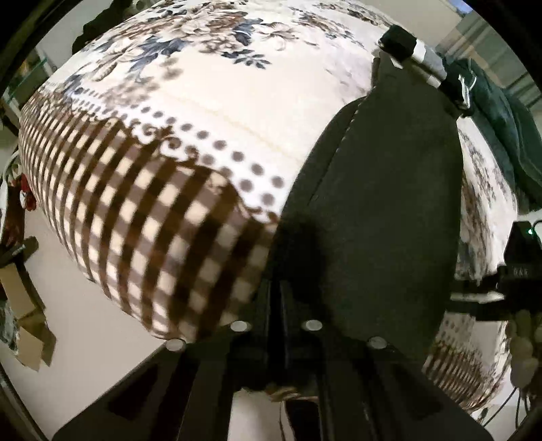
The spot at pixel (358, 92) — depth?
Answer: 22.2 centimetres
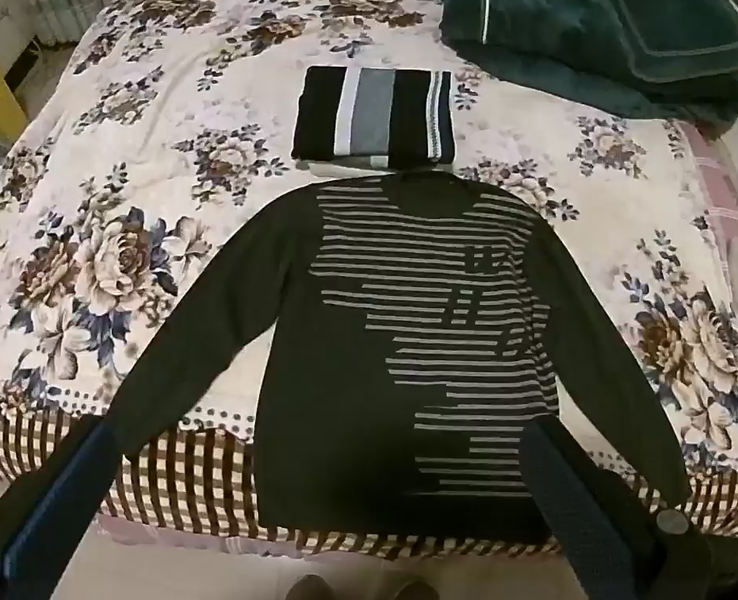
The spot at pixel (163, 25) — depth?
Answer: 109.9 centimetres
